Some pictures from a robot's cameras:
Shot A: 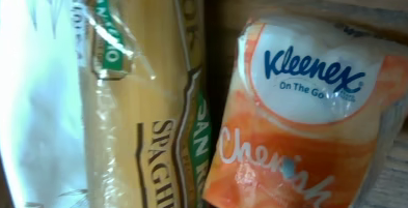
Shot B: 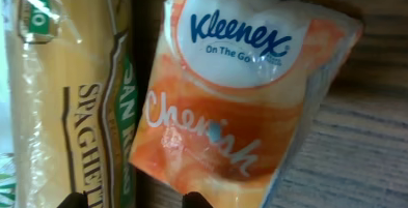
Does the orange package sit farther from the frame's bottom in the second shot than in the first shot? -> yes
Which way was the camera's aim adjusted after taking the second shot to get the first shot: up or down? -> up
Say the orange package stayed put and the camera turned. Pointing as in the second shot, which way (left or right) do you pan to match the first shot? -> left
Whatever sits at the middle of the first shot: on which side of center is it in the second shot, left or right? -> left
